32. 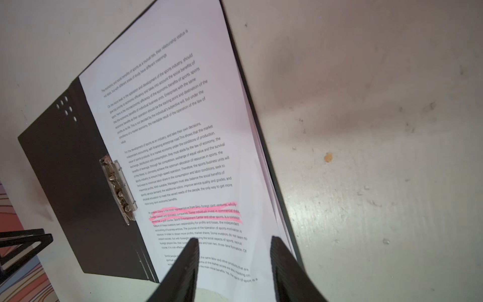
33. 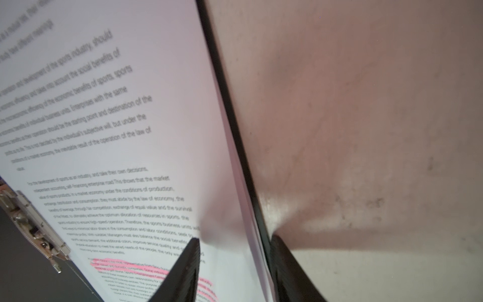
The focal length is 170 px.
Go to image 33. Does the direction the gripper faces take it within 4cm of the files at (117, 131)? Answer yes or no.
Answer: no
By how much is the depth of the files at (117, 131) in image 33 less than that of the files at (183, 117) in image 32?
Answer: 9.3cm
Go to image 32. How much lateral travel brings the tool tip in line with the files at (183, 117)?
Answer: left by 5.2cm
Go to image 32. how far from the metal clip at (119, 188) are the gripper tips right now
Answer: 23.1cm
